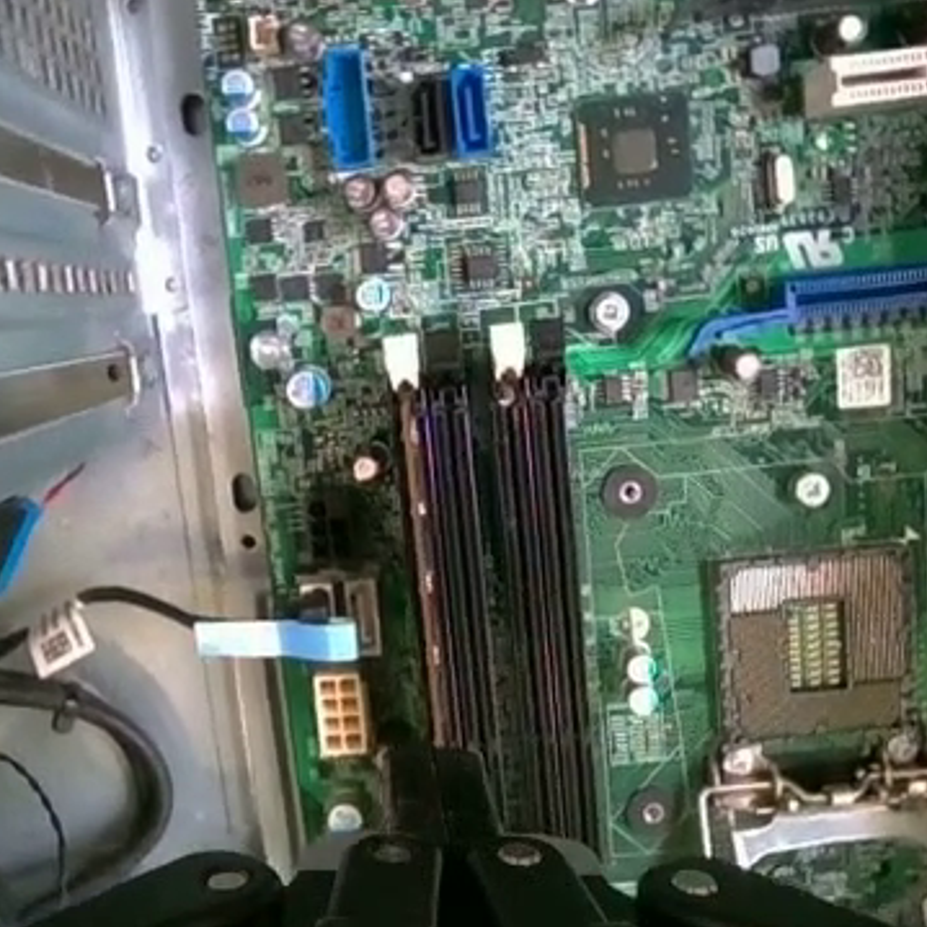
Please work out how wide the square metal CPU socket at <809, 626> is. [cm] 4.2 cm.
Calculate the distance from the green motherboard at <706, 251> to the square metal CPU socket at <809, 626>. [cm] 8.6 cm.
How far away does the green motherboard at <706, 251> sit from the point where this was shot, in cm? 21.5 cm.
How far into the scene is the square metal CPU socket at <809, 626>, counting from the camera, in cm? 22.7 cm.
